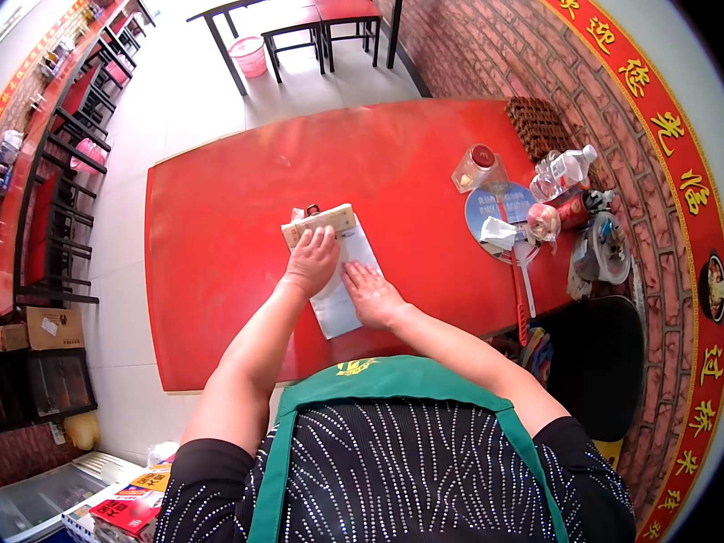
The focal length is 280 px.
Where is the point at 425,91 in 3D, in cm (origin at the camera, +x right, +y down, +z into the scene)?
(43.2, -113.6, 148.3)

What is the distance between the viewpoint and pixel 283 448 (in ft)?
0.519

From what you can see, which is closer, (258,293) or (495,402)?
(495,402)

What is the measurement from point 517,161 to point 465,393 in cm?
71.7

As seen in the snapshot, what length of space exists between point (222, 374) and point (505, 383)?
308 millimetres

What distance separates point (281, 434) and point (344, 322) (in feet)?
1.159

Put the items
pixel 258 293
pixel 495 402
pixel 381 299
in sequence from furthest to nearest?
pixel 258 293 → pixel 381 299 → pixel 495 402

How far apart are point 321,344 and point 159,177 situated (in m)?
0.611

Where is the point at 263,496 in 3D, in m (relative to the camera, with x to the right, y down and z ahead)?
(-0.057, 0.139, 0.123)

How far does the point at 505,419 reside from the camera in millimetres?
182

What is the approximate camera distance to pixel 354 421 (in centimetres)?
18.5

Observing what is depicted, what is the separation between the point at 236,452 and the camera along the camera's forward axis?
0.175 m

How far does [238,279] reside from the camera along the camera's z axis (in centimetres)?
53.6

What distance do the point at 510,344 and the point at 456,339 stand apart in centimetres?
54.6

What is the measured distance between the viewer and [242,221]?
1.825ft

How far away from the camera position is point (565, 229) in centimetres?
87.2

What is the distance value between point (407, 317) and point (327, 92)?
1.683 metres

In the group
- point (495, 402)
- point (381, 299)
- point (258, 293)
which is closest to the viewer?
point (495, 402)

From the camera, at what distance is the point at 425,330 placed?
0.399 meters

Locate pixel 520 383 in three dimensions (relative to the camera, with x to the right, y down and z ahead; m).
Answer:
(0.184, 0.126, 0.264)

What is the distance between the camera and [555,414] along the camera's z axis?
19.9 centimetres
